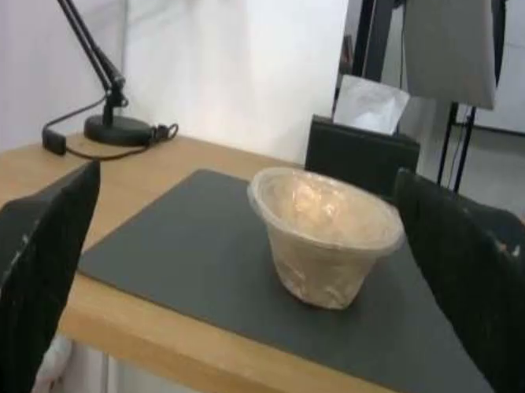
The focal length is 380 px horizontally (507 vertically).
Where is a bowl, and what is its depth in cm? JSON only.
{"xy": [312, 257], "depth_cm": 31.5}
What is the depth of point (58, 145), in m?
0.654
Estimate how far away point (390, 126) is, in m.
0.749
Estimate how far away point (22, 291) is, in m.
0.083
